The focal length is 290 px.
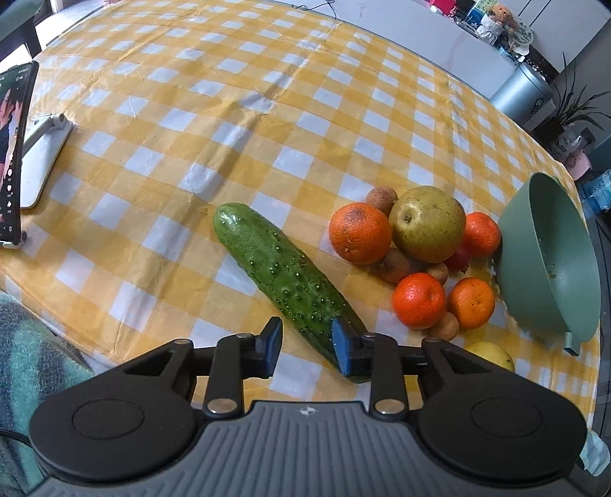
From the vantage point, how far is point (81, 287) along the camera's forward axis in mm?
163

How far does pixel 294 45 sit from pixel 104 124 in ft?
0.881

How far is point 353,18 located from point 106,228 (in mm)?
1657

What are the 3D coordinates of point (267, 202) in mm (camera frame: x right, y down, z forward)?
(-31, -42, 224)

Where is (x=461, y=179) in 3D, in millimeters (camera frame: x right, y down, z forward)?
(185, -90, 296)

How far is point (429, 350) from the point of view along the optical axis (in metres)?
0.090

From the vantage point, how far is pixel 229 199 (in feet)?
0.710

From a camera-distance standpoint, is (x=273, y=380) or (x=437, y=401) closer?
(x=437, y=401)

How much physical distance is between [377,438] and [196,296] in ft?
0.538

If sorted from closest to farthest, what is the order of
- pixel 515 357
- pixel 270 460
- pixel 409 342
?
pixel 270 460
pixel 409 342
pixel 515 357

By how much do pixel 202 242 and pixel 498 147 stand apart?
1.468ft

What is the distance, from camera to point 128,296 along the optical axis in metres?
0.171

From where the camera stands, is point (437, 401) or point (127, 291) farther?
point (127, 291)

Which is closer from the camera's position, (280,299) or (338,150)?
(280,299)

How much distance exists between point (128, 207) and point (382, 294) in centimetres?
21.5

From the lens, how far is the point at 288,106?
0.268 metres

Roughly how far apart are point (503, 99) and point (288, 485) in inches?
69.19

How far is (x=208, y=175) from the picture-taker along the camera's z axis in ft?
0.715

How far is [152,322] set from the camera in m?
0.170

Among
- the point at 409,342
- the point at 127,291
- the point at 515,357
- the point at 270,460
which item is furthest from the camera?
the point at 515,357

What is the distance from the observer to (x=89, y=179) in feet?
0.625

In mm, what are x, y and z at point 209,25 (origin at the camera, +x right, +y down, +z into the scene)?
(-145, -344, 304)

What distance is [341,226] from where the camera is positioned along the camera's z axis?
19.4cm
